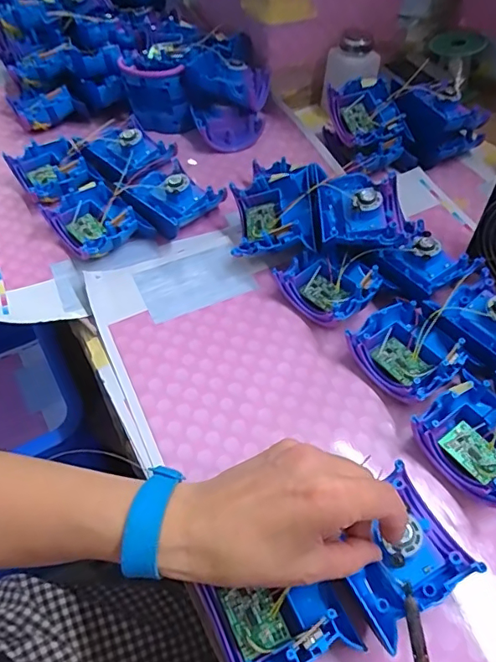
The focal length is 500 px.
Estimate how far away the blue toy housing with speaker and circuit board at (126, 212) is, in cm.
53.4
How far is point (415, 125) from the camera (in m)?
0.561
